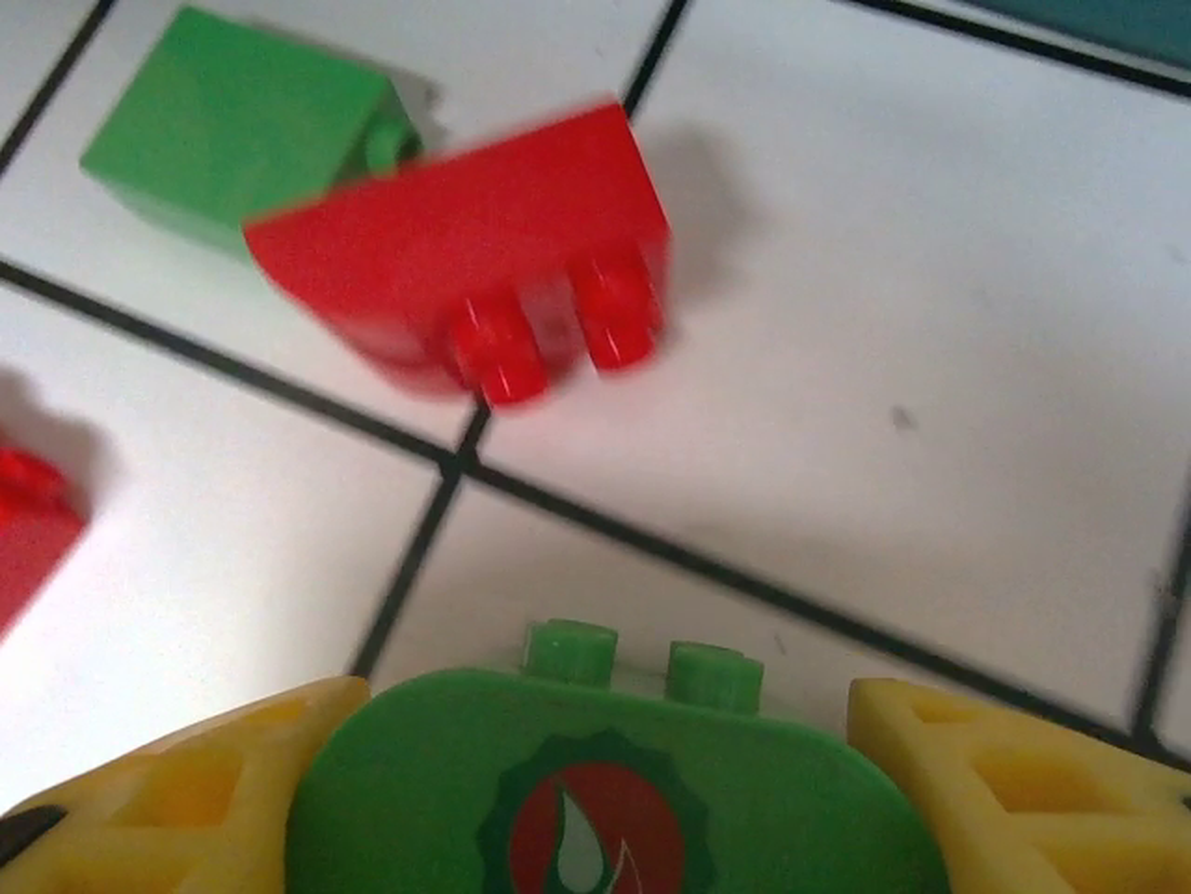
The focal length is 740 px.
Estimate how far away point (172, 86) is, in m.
0.111
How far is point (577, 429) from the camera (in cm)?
11.0
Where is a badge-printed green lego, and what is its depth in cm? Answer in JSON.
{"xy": [596, 820], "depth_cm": 6.5}
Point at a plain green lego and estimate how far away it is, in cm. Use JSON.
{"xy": [233, 121], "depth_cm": 10.9}
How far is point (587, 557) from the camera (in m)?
0.106
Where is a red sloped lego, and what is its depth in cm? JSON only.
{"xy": [466, 261], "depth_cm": 8.4}
